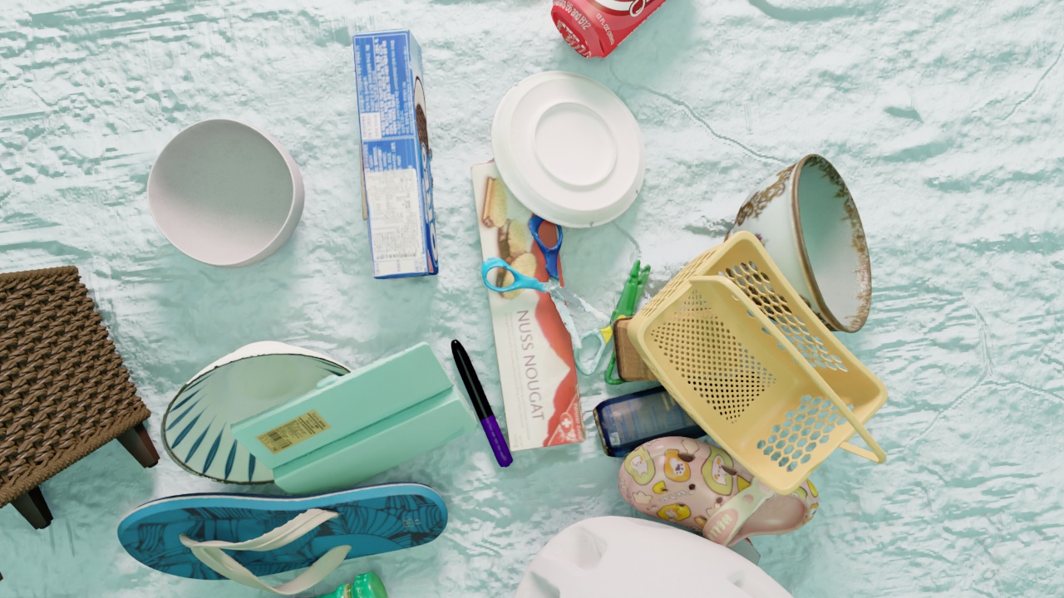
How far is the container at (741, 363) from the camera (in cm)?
60.3
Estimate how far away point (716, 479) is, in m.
0.658
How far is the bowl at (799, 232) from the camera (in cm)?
69.4
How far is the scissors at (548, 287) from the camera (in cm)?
69.7
